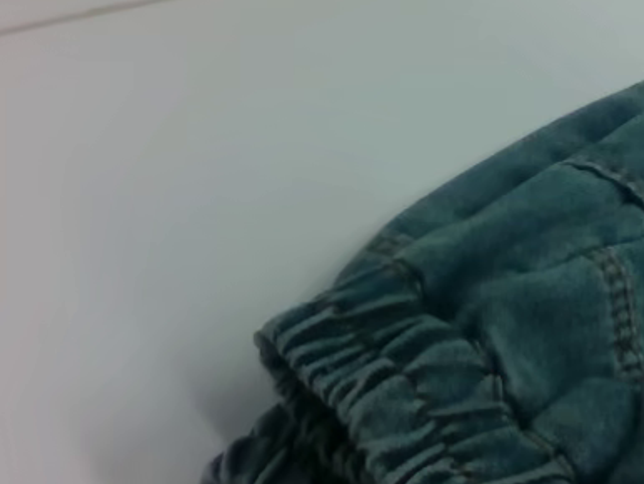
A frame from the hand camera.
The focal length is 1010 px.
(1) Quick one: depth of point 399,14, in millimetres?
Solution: 412 mm.
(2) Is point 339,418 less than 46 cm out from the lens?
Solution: Yes.
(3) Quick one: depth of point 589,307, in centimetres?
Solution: 27.1 cm.
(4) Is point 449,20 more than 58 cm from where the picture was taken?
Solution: No.
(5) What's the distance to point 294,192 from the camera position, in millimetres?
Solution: 325 mm.
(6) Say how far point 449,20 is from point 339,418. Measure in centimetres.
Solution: 22.9 cm.
